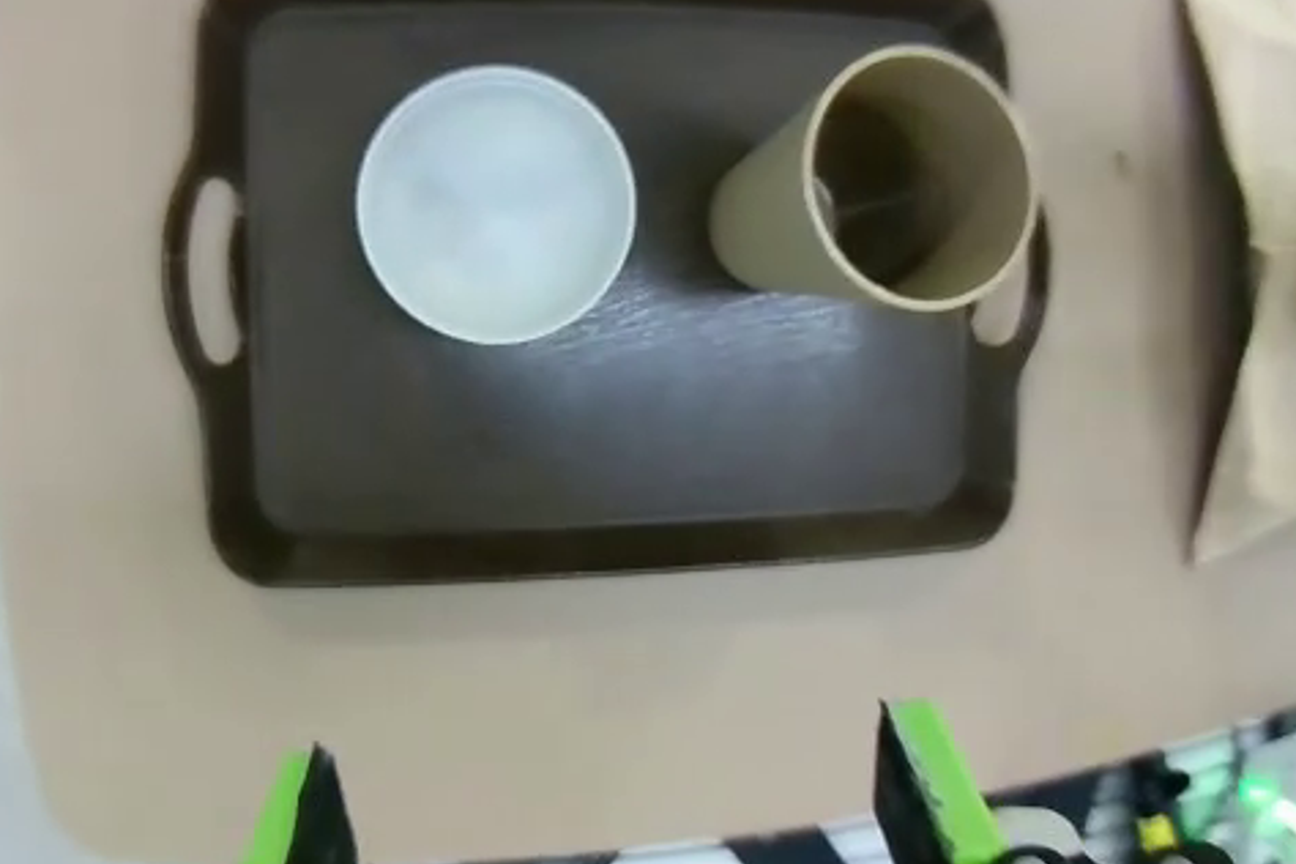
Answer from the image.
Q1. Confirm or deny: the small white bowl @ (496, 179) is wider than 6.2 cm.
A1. Yes

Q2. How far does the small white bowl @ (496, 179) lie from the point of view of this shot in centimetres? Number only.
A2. 44.3

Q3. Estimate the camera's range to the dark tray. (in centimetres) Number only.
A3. 48.8

